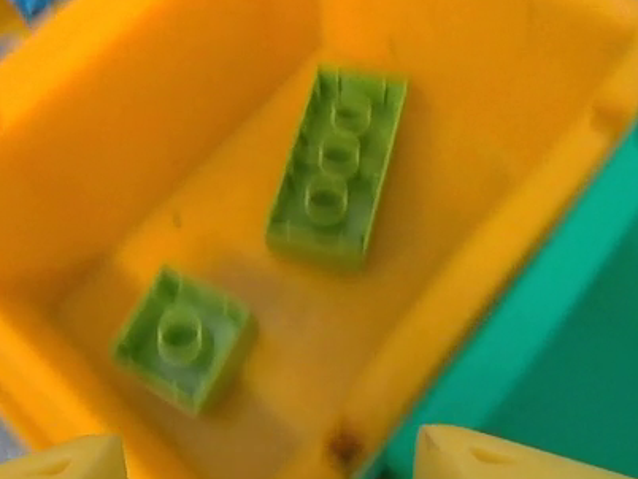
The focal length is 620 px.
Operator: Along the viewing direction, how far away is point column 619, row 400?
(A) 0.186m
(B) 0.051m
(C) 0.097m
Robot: (A)
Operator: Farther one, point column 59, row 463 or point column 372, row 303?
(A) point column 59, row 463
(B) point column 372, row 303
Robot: (B)
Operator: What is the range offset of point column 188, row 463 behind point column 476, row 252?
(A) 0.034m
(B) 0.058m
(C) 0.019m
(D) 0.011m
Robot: (B)
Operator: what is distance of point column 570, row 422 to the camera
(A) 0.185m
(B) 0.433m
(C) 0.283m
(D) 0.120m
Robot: (A)
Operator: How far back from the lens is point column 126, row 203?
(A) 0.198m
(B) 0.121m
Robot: (A)
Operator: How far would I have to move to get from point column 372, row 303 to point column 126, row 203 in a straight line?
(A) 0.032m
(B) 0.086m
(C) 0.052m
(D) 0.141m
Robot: (B)
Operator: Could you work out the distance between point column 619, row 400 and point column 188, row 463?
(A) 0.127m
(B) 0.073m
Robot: (A)
